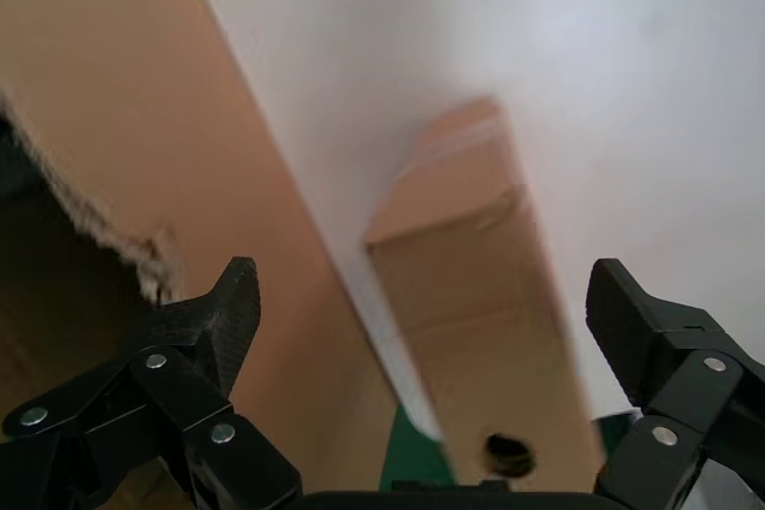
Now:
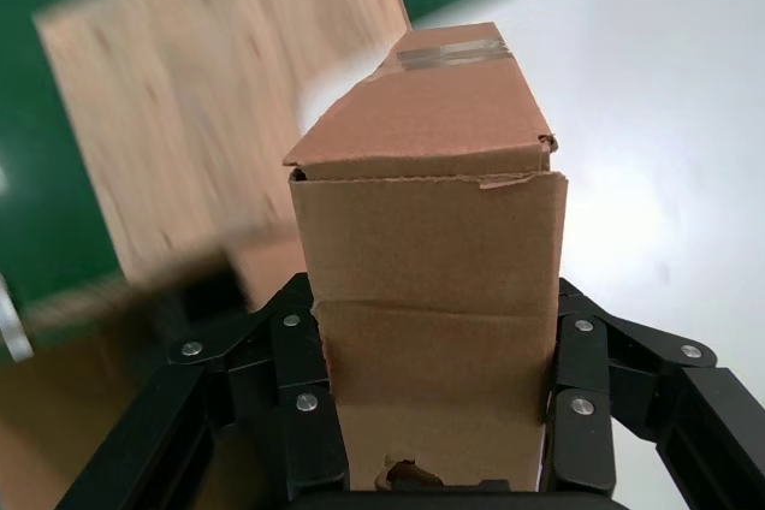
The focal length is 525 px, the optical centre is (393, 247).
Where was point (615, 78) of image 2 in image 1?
out of view
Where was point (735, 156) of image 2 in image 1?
out of view
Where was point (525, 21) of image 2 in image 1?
out of view
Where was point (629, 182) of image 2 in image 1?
out of view
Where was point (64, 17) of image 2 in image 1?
out of view
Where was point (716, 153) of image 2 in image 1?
out of view
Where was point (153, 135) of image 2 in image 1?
out of view
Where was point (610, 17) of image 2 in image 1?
out of view
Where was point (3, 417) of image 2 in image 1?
out of view
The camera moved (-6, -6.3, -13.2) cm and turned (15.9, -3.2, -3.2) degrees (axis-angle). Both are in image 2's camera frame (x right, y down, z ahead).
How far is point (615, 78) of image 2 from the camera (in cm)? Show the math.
Same point in image 1: out of view, so can't triangulate
Depth ≈ 44.3 cm
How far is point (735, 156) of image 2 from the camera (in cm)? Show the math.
Same point in image 1: out of view, so can't triangulate
Depth ≈ 44.1 cm
